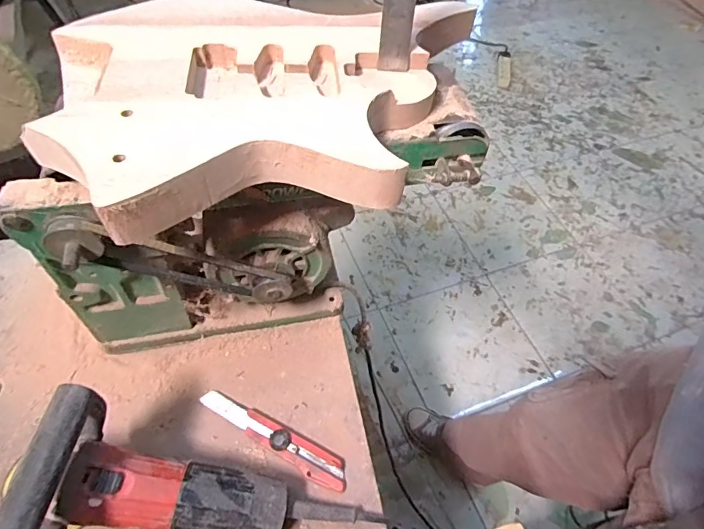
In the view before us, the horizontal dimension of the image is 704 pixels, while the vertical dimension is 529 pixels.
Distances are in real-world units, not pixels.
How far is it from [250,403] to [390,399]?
31.01 inches

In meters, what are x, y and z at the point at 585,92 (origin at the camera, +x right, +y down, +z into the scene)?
(1.118, -0.822, 2.170)

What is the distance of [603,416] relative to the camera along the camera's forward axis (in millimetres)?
568

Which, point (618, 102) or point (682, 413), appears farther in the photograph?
point (618, 102)

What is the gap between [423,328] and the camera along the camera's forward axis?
140.4cm

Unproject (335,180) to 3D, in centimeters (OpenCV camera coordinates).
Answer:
(-1.3, -6.6, 35.8)

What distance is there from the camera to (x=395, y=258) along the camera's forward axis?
5.083ft

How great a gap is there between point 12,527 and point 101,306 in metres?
0.226

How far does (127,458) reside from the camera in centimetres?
41.7

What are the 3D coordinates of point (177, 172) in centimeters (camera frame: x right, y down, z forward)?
(-12.3, -6.5, 32.1)

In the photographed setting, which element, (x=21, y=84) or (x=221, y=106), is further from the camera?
(x=21, y=84)

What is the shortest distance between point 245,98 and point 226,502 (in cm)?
36.0

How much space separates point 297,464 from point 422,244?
117.4cm

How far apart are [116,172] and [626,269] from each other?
1694mm

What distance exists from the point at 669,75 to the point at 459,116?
2.507 m

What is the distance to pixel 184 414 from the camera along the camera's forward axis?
528 mm

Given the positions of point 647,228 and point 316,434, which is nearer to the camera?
point 316,434

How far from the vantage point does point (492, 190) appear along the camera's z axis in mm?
1760

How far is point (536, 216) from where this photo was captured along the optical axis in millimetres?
1697

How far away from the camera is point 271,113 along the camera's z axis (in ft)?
1.188

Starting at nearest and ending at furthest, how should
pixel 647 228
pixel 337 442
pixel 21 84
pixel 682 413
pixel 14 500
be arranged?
pixel 14 500 < pixel 682 413 < pixel 337 442 < pixel 21 84 < pixel 647 228

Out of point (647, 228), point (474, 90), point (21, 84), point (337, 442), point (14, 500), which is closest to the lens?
point (14, 500)

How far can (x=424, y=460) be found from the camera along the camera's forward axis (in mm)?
1170
